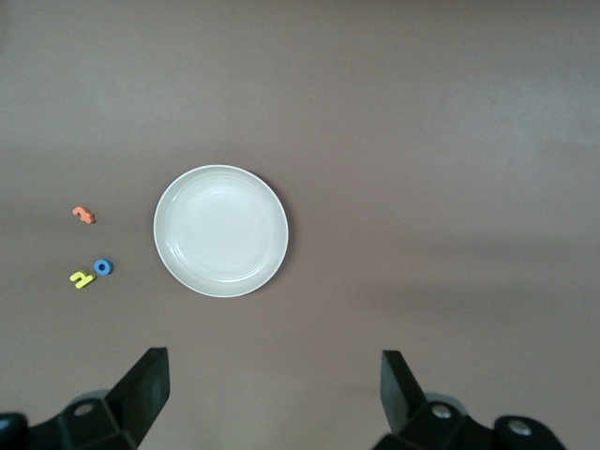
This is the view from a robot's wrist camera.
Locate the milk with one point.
I can't find the milk in this picture.
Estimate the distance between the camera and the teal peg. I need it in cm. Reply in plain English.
I don't see a teal peg.
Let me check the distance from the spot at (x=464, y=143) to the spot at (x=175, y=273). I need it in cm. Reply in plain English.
I'd say 46.3 cm.
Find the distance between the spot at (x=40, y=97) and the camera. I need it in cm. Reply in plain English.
Around 52.8 cm.
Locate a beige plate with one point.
(x=222, y=231)
